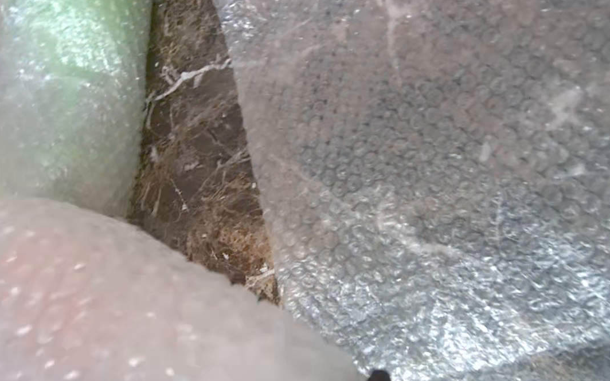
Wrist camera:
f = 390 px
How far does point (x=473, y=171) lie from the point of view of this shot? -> Roughly 21.4 cm from the viewpoint.
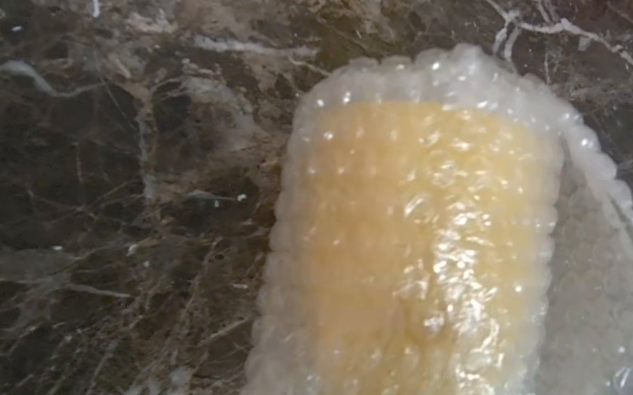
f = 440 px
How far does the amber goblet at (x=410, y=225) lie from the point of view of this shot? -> Roughly 12.6 cm from the viewpoint.
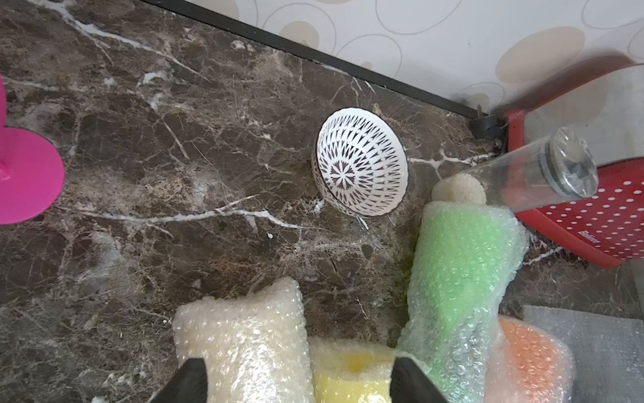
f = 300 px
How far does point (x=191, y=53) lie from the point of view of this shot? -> Roughly 31.9 cm from the viewpoint.
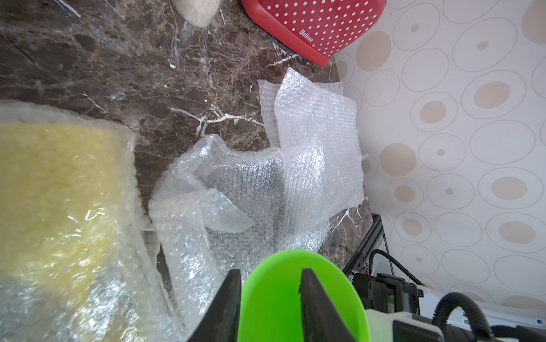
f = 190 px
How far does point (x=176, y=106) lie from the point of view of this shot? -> Roughly 25.7 cm from the viewpoint.
